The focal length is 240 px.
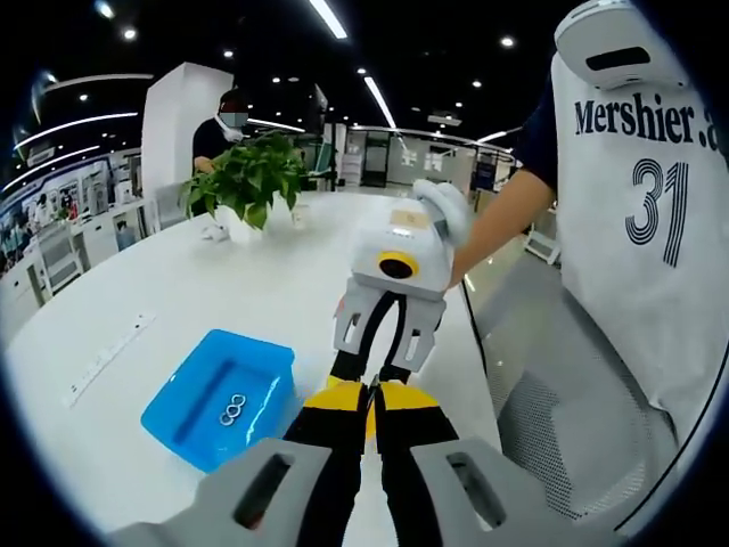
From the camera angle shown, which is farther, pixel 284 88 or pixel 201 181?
pixel 284 88

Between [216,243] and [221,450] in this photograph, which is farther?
[216,243]

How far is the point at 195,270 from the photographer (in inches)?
19.35

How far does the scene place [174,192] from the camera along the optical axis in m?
1.708

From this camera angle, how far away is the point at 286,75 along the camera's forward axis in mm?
2827

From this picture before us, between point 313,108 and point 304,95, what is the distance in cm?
336.5

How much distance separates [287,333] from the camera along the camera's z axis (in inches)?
13.65

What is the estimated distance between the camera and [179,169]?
2043 mm

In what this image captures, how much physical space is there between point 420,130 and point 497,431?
6504 millimetres

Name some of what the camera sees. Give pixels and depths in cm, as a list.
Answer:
- green potted plant (253,176): 51.3 cm

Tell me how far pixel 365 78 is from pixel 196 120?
9.067 feet

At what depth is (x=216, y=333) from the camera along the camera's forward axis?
9.84 inches

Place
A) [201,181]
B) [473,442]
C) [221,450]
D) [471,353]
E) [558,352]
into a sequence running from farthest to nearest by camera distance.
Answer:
[201,181]
[471,353]
[558,352]
[221,450]
[473,442]

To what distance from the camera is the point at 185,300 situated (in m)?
0.381

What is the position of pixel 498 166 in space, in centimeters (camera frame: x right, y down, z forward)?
(344.0, -285.3, 523.5)

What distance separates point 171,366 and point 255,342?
0.523 ft

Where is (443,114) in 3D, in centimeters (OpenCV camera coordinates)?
(173.2, -368.7, 444.7)

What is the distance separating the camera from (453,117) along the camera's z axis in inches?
176.49
